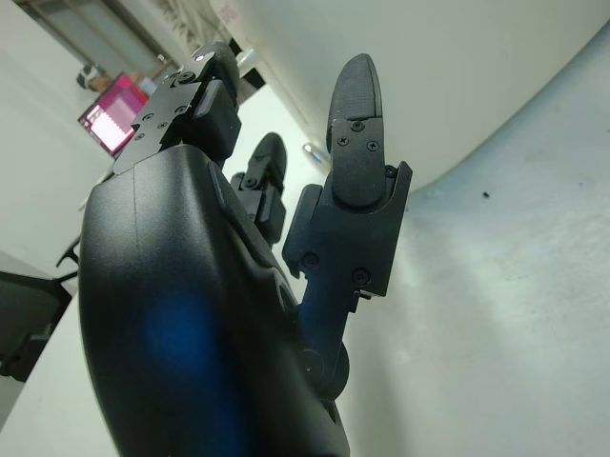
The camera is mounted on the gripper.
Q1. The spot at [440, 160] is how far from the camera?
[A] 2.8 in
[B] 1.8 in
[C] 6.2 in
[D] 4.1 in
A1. C

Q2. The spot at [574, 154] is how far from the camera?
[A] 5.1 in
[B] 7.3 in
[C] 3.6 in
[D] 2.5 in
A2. A

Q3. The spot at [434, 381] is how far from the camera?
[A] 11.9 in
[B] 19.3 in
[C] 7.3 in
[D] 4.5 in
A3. D

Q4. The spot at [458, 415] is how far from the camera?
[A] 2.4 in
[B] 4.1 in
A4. B

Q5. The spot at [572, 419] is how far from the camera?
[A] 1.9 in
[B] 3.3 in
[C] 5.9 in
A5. B

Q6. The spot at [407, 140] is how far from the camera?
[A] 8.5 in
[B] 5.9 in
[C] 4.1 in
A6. B

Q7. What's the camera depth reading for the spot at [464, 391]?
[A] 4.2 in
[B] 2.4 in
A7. A

